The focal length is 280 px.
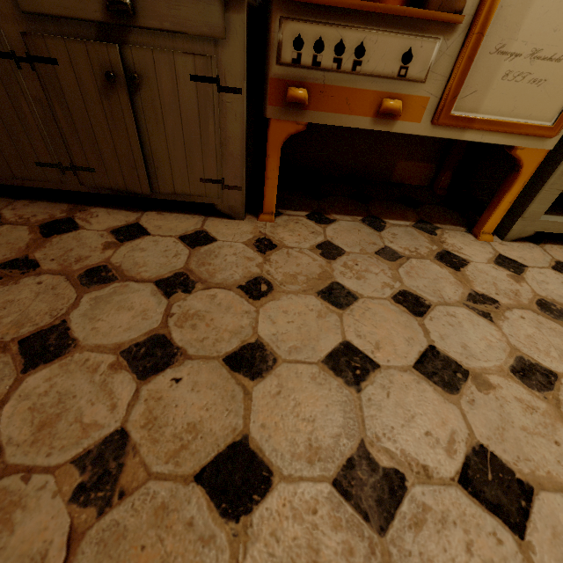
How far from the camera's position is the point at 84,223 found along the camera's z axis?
1.18 metres

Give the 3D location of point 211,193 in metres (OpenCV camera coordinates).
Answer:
(-0.31, -0.39, 1.23)

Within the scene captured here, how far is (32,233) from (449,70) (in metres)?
1.64

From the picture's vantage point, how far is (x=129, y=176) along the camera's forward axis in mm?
1165

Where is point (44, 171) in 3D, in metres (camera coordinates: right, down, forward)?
(-0.99, -0.46, 1.17)

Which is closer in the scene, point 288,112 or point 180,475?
point 180,475

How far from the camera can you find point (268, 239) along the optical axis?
123 centimetres

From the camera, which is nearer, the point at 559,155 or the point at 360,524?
the point at 360,524

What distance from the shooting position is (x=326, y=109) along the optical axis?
104cm

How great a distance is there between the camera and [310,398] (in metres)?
0.72

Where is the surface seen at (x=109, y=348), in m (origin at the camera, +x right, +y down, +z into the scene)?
(-0.47, 0.18, 0.77)

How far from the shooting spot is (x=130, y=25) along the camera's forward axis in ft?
2.83

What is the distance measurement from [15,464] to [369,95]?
55.5 inches

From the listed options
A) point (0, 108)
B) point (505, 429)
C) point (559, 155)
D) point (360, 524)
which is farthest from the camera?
point (559, 155)

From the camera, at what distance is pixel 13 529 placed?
1.62ft

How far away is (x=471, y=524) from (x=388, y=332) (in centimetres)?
48

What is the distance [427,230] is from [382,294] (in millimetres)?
615

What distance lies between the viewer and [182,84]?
38.1 inches

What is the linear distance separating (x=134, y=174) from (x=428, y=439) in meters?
1.35

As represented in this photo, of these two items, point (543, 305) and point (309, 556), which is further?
point (543, 305)

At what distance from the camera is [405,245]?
131 centimetres

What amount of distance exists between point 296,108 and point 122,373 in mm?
1038

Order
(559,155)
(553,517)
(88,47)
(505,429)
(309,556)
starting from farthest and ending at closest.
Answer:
(559,155) > (88,47) > (505,429) > (553,517) > (309,556)
